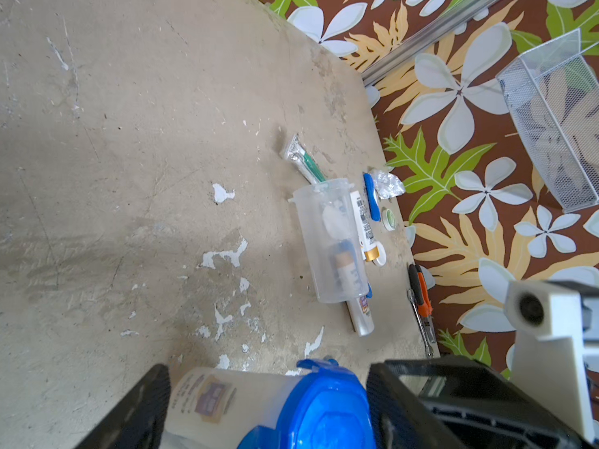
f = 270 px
Q: In the wrist camera image, does the gripper need to move up or down to point straight at the lid at (322, 436)?
A: Down.
Q: How far is the lid at (322, 436) in front of your fingers, counting only the gripper's forward direction? Report lengths in cm.
A: ~1.1 centimetres.
Q: What direction, left or right, puts the gripper in line with the lid at (322, 436)?
A: Right.
